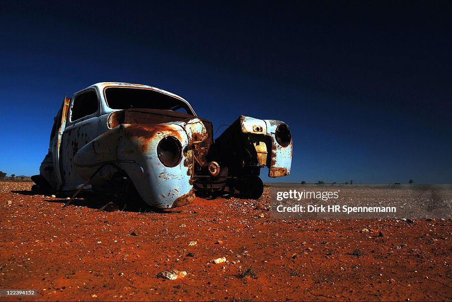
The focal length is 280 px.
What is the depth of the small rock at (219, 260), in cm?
247.3
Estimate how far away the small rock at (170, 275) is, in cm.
209.8
